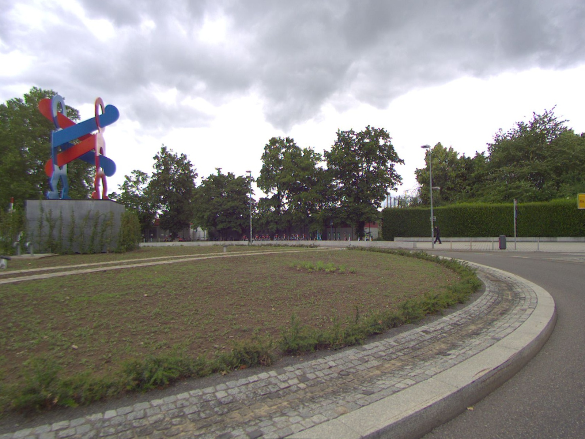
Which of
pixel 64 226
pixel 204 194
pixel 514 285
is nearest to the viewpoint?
pixel 514 285

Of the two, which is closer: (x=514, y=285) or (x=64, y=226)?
(x=514, y=285)

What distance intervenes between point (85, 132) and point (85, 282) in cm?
1341

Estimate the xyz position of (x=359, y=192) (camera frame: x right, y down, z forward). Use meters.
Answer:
(8.42, -3.27, 45.30)

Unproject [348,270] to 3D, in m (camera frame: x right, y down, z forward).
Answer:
(1.68, 1.47, 10.82)

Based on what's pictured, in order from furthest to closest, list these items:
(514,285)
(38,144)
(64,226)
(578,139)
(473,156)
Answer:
(473,156) > (38,144) > (578,139) > (64,226) > (514,285)

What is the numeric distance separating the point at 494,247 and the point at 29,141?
52800mm

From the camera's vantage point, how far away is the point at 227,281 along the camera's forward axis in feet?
26.7

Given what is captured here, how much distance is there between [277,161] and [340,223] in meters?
13.6

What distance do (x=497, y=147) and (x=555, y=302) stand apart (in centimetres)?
4364

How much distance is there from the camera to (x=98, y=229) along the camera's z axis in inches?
625

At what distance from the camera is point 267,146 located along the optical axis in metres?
54.1

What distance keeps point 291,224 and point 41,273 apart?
46130mm

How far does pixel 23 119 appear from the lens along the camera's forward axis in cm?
4739

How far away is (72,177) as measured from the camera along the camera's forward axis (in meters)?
51.6

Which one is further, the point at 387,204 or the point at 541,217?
the point at 387,204

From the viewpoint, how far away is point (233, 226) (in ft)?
178

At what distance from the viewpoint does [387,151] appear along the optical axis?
45951 millimetres

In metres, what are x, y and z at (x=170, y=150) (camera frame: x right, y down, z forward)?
(-22.26, -12.10, 65.26)

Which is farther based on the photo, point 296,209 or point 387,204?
point 296,209

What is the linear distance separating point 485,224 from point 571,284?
31786 mm

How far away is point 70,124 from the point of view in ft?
55.7

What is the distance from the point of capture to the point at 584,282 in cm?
1055
